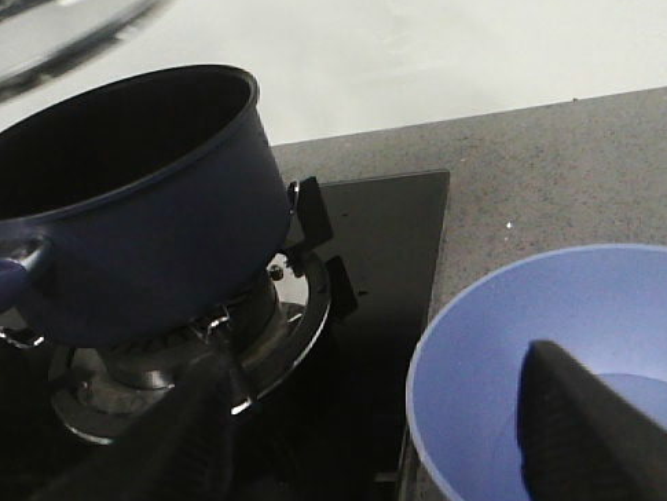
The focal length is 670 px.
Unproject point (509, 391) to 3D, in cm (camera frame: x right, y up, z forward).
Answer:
(8.3, -6.6, 31.7)

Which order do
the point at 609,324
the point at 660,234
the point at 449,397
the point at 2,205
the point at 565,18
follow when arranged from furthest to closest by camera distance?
1. the point at 565,18
2. the point at 660,234
3. the point at 2,205
4. the point at 609,324
5. the point at 449,397

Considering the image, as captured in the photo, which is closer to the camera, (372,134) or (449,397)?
(449,397)

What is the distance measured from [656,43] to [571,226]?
0.699 feet

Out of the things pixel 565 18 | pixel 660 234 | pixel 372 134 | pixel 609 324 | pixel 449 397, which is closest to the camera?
pixel 449 397

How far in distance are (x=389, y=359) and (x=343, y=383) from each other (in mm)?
29

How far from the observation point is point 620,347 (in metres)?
0.309

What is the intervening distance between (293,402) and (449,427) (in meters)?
0.113

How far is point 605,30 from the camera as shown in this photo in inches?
21.08

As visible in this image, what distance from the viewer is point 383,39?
1.907 ft

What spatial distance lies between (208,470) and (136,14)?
23.2cm

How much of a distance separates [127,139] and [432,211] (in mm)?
214

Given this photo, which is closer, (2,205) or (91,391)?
(2,205)

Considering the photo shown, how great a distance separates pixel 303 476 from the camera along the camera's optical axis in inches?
12.97

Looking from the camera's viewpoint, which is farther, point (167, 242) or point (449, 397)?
point (167, 242)

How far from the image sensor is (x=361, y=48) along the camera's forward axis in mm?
591

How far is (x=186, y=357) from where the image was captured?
38.1 cm

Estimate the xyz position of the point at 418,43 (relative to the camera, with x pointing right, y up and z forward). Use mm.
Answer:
(74, 181, 577)

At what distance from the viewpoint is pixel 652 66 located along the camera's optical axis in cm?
54.4

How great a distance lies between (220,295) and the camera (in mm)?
350

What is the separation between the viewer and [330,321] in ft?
1.372

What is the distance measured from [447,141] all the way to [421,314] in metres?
0.224

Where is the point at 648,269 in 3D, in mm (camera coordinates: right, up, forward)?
(139, -8, 292)
